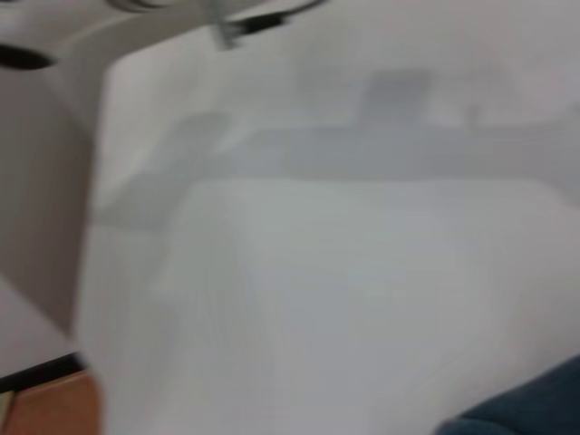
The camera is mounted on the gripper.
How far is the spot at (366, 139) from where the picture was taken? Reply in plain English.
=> About 39.0 centimeters from the camera.
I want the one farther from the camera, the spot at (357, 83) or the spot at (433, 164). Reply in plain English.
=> The spot at (357, 83) is further away.
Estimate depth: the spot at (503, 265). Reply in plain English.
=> That's 28.3 centimeters.
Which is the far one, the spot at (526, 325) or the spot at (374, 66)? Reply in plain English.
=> It's the spot at (374, 66).
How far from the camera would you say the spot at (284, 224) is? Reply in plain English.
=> About 35.4 centimeters.
